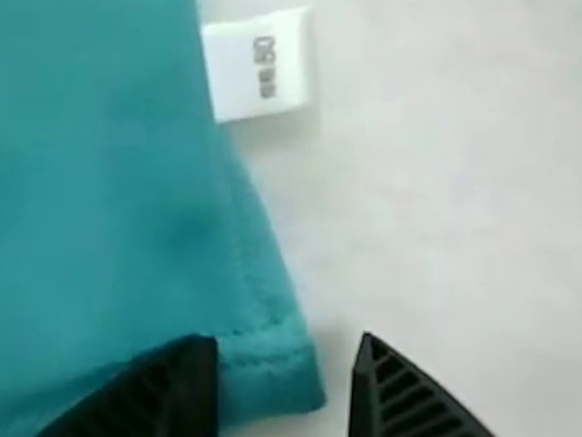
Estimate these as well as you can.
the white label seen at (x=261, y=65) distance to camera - 117 mm
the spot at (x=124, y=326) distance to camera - 127 mm
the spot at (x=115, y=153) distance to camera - 119 mm
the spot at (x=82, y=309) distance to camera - 125 mm
